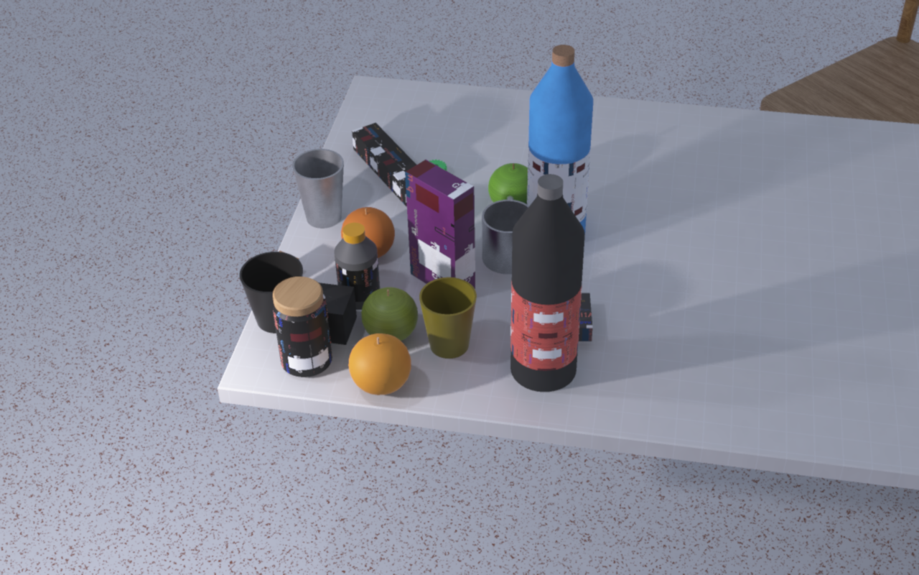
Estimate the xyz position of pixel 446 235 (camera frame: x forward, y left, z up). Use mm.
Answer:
(1767, 18, 71)

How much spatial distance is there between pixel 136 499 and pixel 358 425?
0.43 m

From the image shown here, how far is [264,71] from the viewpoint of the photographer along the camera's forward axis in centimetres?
344.7

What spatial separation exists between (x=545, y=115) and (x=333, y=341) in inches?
16.56

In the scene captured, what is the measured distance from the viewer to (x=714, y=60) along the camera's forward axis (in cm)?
345.0

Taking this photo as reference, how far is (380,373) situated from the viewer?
5.435ft

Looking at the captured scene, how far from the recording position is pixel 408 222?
1.82 meters

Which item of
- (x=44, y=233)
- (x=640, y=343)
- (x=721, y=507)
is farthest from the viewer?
(x=44, y=233)

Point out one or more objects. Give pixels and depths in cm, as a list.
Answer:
- box (383, 157): 203.0 cm

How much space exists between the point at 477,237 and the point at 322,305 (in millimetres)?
350

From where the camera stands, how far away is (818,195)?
2003 mm

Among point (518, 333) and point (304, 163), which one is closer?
point (518, 333)

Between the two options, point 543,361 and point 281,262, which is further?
point 281,262

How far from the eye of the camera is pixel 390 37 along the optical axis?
3.56 m

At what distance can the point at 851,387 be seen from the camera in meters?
1.70

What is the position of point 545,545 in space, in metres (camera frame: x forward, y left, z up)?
(2.291, -0.151, -0.454)

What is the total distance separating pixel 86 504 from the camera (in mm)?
2376

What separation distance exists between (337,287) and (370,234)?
0.12m
